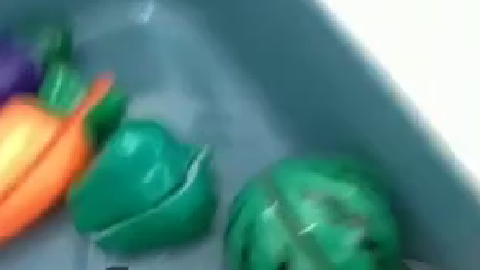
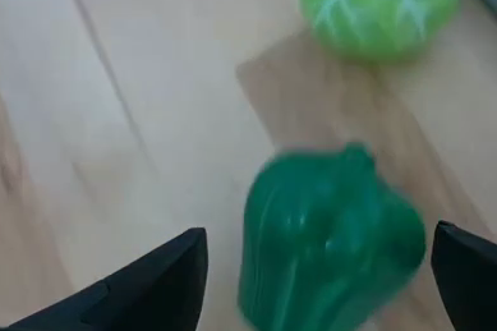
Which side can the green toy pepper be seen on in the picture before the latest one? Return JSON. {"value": "left"}
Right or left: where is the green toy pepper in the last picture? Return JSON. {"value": "right"}
